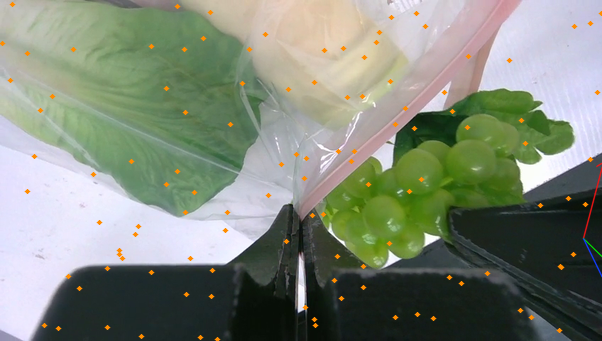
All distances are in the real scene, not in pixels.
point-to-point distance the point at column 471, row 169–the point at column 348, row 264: 8.6 cm
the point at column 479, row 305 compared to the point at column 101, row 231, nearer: the point at column 479, row 305
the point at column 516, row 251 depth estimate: 10.7 cm
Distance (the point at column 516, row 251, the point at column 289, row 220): 8.5 cm
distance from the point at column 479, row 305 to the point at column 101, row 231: 37.6 cm
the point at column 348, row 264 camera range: 7.6 cm
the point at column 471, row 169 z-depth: 12.9 cm
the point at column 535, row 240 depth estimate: 10.7 cm
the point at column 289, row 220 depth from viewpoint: 11.5 cm
